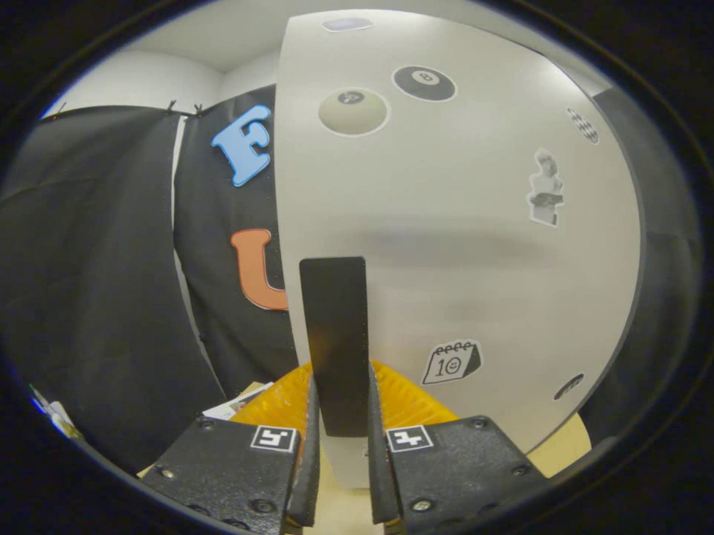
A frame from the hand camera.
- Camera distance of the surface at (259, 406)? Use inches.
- 3.4 in
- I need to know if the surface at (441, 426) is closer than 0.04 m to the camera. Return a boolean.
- False
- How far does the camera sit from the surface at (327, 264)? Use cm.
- 11.8 cm
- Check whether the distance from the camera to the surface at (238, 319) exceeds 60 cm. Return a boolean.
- True
